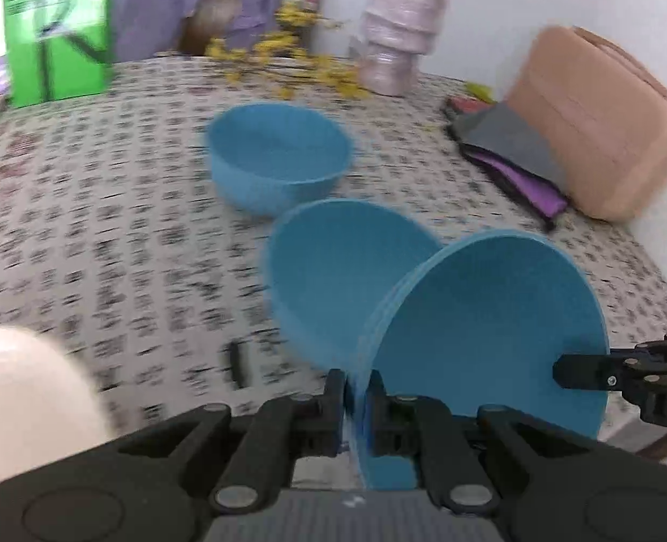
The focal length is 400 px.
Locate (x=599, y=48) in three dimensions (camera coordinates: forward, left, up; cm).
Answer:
(47.2, -42.4, 36.9)

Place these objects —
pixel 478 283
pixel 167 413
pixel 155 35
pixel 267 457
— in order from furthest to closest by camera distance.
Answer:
pixel 155 35
pixel 167 413
pixel 478 283
pixel 267 457

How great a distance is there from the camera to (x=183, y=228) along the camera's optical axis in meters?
0.353

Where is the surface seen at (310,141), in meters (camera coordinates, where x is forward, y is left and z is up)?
(0.422, 0.026, 0.141)

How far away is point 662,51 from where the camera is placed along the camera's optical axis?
1.400 feet

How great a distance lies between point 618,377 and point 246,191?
30.6 cm

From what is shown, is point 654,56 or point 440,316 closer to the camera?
point 440,316

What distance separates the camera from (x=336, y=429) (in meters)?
0.092

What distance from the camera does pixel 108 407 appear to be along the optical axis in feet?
0.756

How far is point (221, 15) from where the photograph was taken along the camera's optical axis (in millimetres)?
978

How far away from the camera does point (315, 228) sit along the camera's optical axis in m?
0.307

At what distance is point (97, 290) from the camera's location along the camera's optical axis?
0.289 metres

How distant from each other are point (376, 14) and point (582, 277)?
589mm

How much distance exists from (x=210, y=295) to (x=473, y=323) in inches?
8.14

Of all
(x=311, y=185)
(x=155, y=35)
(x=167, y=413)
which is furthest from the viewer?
(x=155, y=35)

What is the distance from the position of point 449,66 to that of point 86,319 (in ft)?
3.505

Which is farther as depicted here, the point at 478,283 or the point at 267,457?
the point at 478,283

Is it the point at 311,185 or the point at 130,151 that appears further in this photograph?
the point at 130,151

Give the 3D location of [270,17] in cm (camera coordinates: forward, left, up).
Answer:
(106.0, 20.5, 78.5)

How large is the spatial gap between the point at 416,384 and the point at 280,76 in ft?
2.003

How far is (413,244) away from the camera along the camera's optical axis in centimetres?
31.9

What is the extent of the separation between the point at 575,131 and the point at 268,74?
1.685 feet

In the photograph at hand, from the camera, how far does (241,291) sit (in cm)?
32.0
